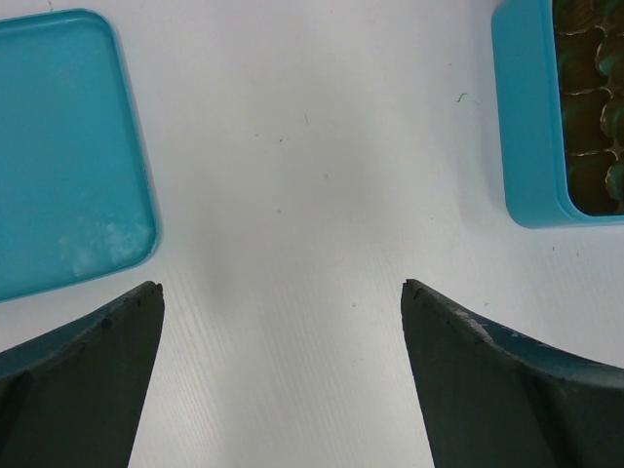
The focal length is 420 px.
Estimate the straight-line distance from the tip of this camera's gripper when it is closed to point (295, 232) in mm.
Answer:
159

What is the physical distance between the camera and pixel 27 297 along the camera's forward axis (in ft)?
0.91

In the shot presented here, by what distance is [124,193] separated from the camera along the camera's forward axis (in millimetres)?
290

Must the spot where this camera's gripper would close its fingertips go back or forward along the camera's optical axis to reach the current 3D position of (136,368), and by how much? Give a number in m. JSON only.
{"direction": "back", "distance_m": 0.032}

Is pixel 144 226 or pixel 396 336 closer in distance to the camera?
pixel 144 226

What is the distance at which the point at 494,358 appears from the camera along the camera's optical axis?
8.4 cm

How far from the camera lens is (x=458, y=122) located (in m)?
0.33

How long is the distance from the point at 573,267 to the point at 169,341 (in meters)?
0.31

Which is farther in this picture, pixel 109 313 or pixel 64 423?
pixel 109 313

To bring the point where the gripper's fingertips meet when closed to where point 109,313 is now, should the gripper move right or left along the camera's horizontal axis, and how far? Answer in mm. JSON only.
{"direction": "left", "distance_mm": 41}

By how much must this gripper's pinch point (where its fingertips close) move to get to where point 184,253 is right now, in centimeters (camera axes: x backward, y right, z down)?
(-14.6, -8.0, -0.5)

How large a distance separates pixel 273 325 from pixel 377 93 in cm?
18.9

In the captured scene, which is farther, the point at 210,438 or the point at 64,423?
the point at 210,438

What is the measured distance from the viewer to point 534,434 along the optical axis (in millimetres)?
71

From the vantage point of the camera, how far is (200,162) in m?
0.30

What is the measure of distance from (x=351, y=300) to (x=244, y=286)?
0.258 ft

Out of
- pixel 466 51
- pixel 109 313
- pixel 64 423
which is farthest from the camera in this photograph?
pixel 466 51

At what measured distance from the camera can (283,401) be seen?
0.30 metres

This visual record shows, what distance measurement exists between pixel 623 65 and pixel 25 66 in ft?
1.36

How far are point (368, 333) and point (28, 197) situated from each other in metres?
0.26

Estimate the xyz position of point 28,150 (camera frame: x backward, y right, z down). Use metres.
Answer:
(-0.282, -0.199, -0.058)

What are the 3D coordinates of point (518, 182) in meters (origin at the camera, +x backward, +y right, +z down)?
(-0.315, 0.149, -0.037)

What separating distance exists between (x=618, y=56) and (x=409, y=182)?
0.16 meters

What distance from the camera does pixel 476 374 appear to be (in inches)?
3.61

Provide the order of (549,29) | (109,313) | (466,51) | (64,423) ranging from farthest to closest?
(466,51) > (549,29) > (109,313) > (64,423)

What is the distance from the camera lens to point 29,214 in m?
0.28

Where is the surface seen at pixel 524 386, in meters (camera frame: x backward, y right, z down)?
(-0.074, 0.036, 0.026)
